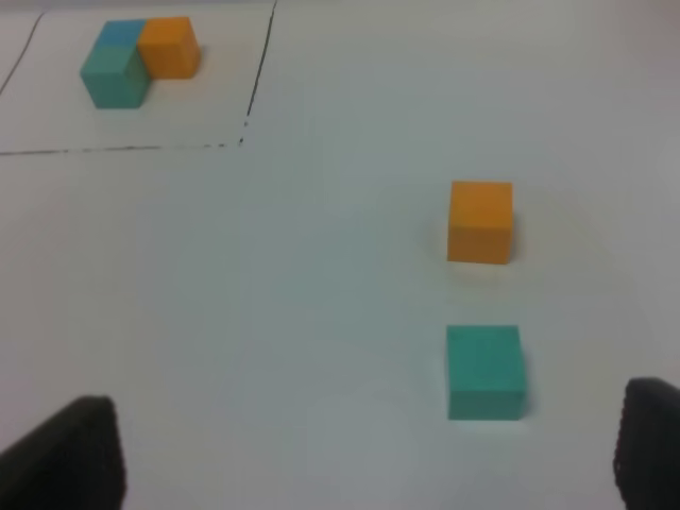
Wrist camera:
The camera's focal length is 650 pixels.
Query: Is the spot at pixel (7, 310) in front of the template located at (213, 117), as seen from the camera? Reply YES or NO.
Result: YES.
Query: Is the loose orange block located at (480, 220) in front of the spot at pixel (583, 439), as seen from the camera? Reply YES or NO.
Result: NO.
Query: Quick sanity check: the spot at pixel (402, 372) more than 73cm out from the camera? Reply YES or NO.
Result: NO.
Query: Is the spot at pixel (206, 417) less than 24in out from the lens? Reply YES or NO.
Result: YES.
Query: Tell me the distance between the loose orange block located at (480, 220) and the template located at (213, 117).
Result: 26.3cm.
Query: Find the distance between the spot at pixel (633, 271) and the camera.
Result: 42.7cm.
